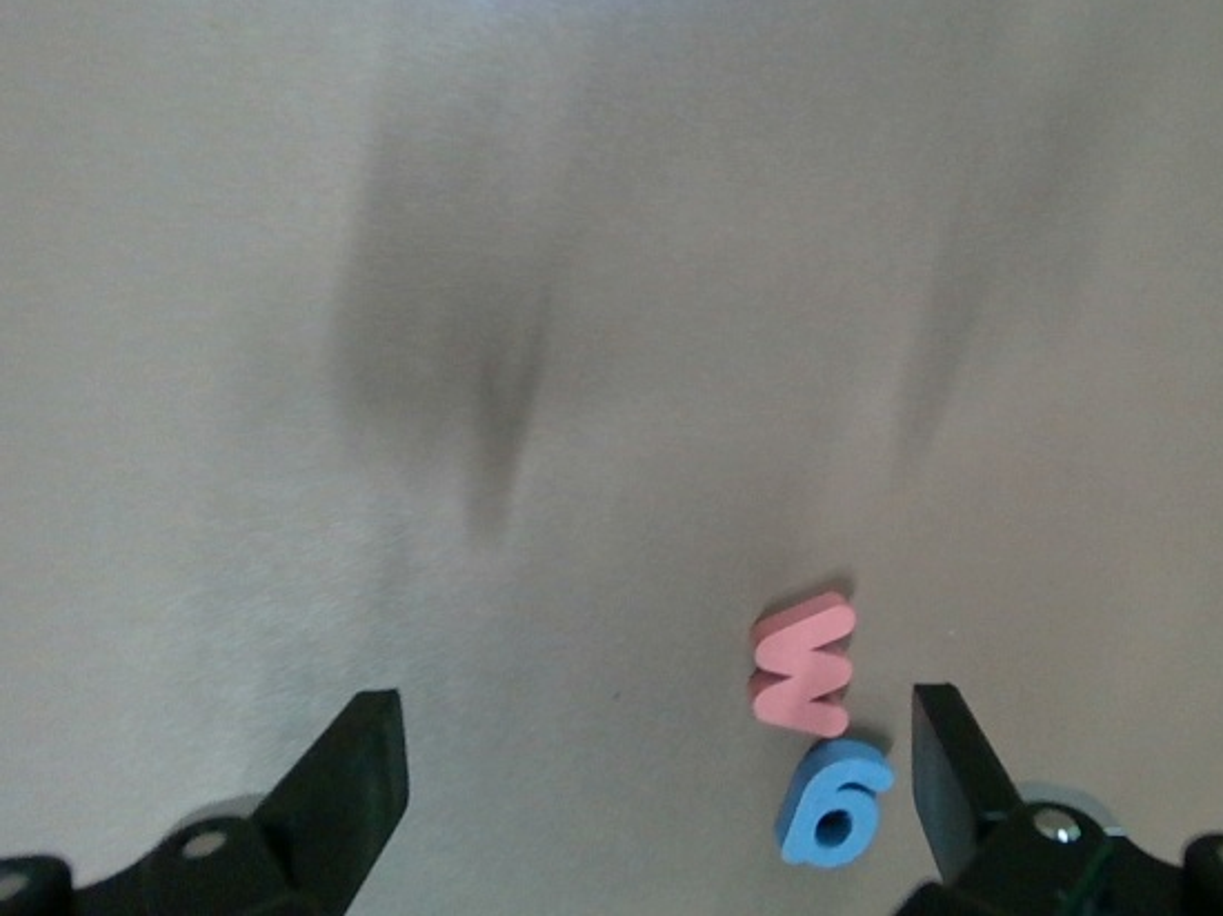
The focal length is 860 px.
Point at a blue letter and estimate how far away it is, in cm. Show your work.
Position in the image: (837, 801)
Opposite edges: (813, 866), (856, 738)
Size in pixels = √((856 − 813)² + (866 − 738)²) = 135 px
True size ≈ 3.5 cm
Distance = focal length × true size ÷ size in pixels = 860 × 3.5 ÷ 135 = 22.3 cm
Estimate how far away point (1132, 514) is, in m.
0.221
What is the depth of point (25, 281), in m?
0.161
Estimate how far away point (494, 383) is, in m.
0.182
